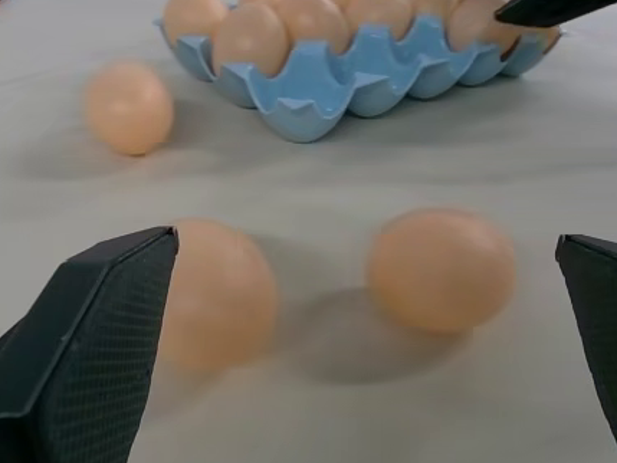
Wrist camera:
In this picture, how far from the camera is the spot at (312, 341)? 174 millimetres
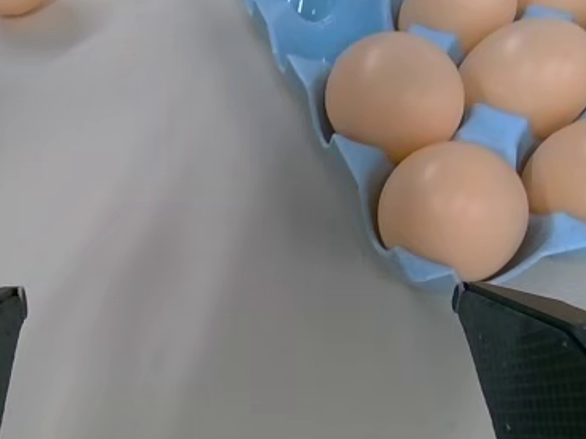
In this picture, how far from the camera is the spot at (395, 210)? 183 millimetres
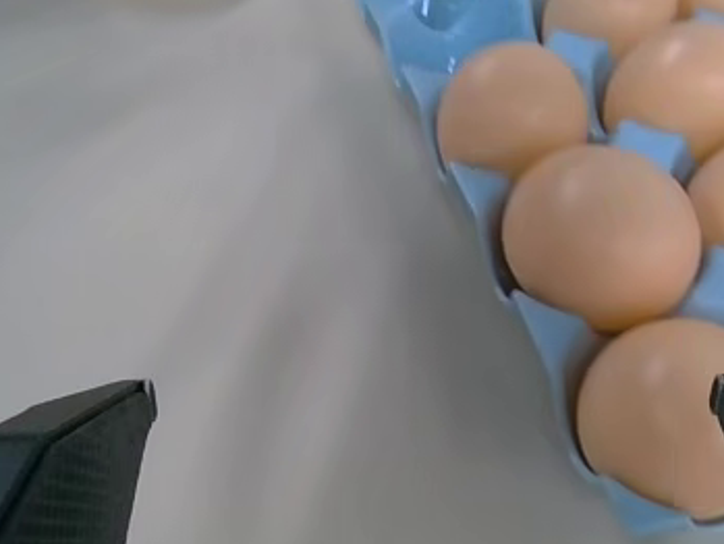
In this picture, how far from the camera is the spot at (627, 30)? 241 millimetres
